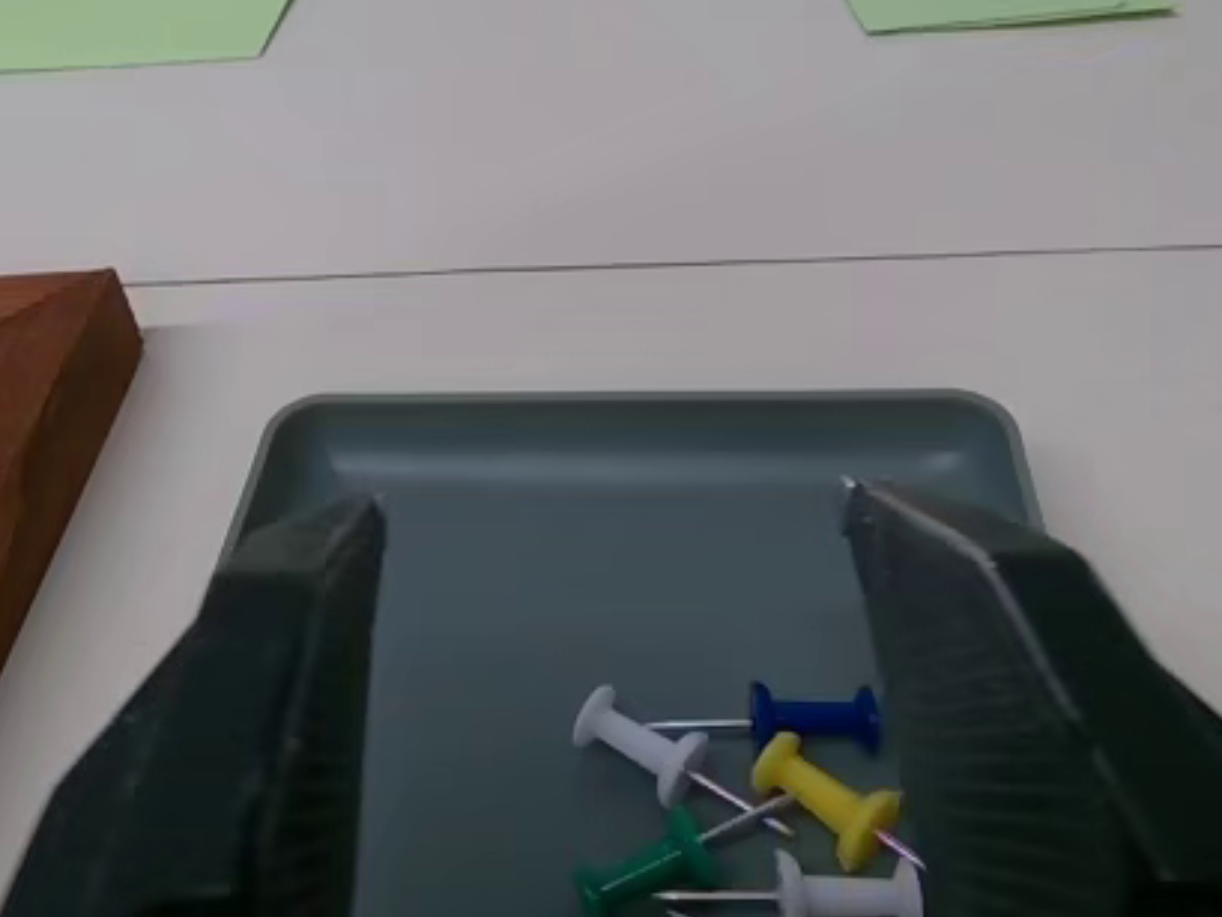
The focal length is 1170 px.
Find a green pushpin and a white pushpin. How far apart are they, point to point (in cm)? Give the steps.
Green pushpin: pixel (679, 858), depth ≈ 12.1 cm
White pushpin: pixel (667, 760), depth ≈ 12.9 cm
Gap across the image ≈ 0.8 cm
Depth gap = 12.9 − 12.1 = 0.8 cm
Distance = √(gap across the image² + depth gap²) = √(0.8² + 0.8²) = 1.1 cm
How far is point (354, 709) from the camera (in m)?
0.081
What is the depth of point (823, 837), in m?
0.122
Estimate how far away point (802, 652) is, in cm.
13.6
